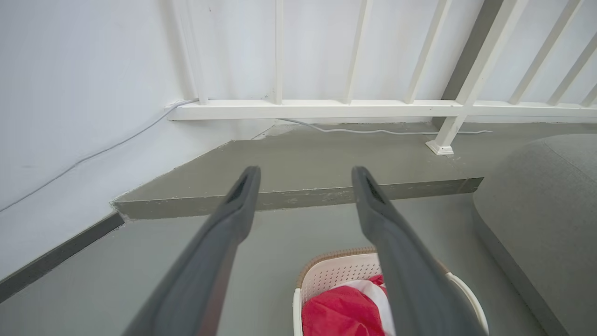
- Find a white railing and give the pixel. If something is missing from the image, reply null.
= (373,108)
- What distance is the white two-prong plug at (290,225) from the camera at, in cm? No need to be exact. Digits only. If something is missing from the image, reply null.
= null
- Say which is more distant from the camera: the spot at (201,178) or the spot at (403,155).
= spot at (403,155)
